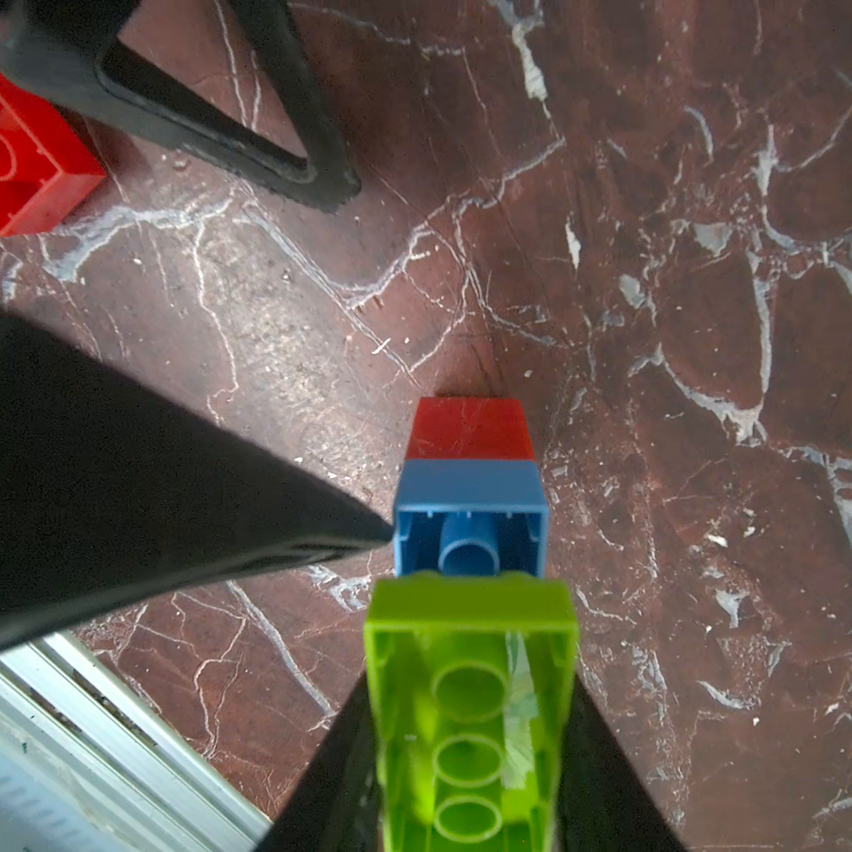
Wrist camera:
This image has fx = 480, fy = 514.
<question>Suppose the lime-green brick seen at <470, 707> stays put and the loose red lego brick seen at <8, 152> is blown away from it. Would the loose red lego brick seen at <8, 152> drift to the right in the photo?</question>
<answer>no</answer>
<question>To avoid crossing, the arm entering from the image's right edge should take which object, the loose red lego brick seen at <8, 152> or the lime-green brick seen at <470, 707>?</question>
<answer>the lime-green brick</answer>
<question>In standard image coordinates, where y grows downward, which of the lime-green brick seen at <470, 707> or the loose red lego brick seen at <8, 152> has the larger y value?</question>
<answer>the lime-green brick</answer>
